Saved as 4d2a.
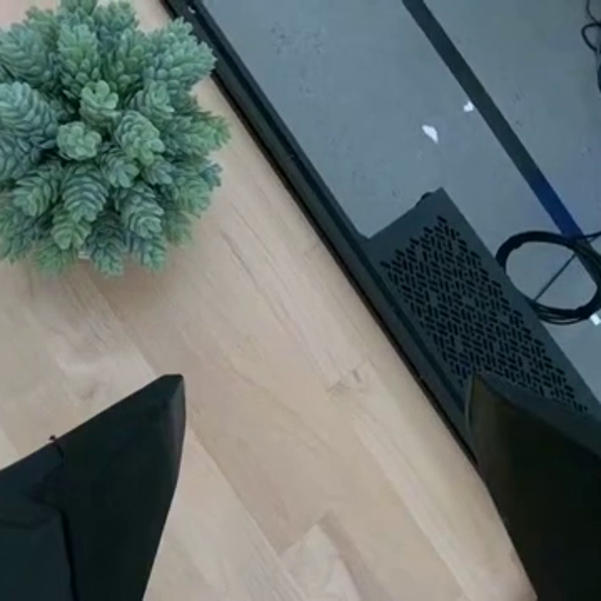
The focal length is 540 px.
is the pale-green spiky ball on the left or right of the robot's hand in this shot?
left
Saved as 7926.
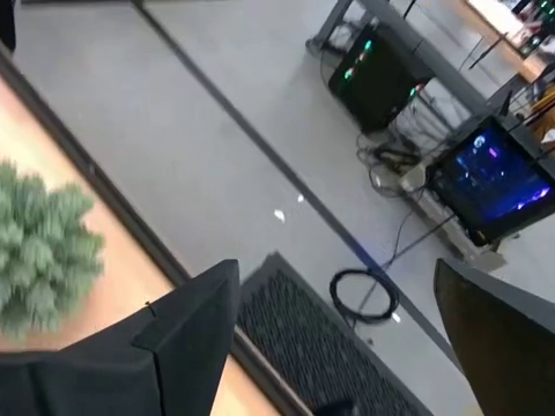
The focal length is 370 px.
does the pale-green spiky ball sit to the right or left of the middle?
left
